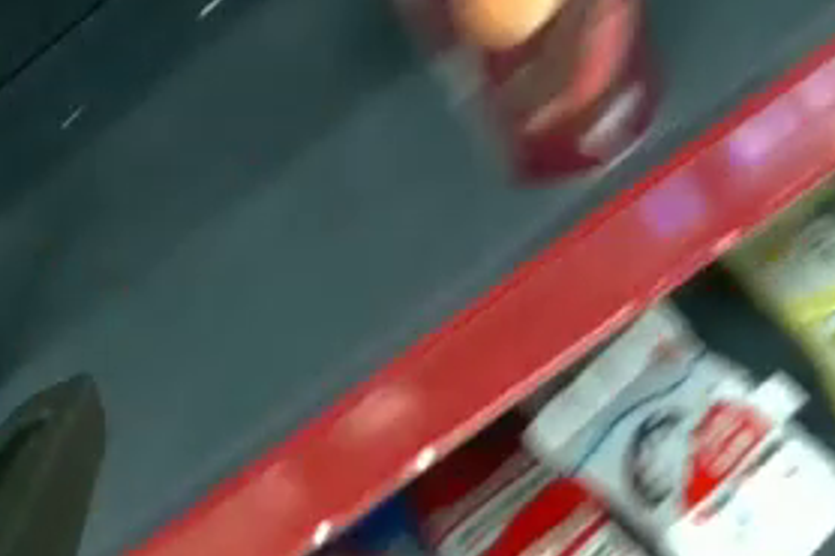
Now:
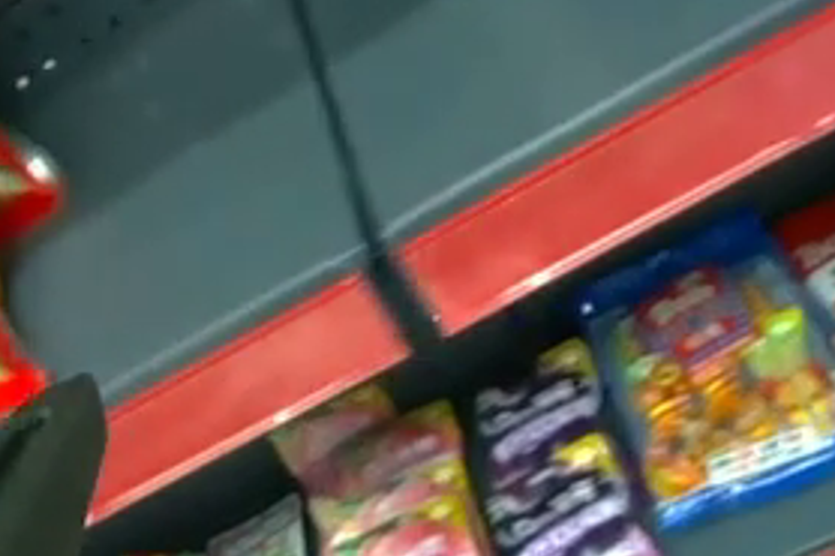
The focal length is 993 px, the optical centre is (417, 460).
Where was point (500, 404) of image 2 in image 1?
out of view
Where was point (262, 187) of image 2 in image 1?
out of view
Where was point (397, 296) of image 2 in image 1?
out of view
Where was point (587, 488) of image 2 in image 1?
out of view
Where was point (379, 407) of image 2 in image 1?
out of view
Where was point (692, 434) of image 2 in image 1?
out of view
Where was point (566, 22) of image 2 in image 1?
out of view
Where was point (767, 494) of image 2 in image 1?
out of view
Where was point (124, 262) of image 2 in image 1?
out of view
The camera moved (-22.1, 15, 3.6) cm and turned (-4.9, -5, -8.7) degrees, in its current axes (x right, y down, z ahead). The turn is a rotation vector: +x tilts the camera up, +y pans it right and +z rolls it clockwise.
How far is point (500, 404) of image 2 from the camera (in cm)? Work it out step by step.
Match in image 1: out of view, so can't triangulate
Depth by eye ≈ 83.4 cm
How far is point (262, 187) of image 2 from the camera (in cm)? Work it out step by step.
Match in image 1: out of view, so can't triangulate
Depth by eye ≈ 44.6 cm
